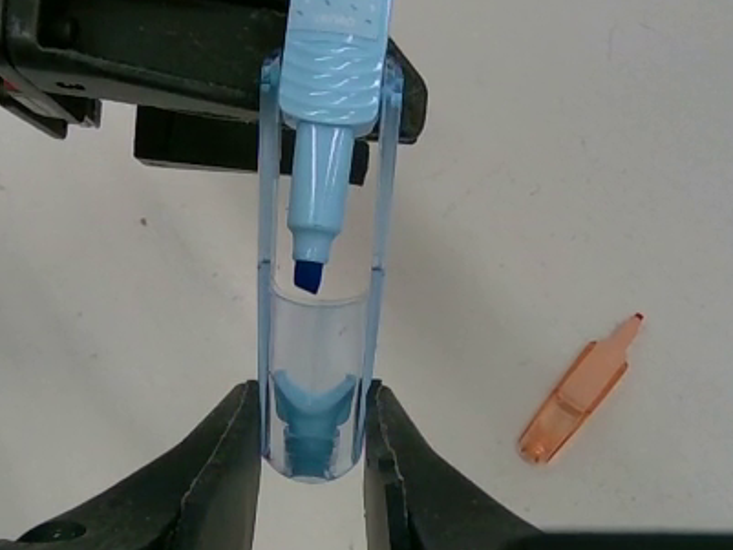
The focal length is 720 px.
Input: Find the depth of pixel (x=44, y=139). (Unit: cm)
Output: 54.9
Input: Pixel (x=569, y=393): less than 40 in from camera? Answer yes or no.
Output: Yes
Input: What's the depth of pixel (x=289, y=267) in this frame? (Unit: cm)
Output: 14.1
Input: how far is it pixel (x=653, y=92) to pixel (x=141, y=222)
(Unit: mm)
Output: 386
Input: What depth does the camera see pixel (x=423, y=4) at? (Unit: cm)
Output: 60.2
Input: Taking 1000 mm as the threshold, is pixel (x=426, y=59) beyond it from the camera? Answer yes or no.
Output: No
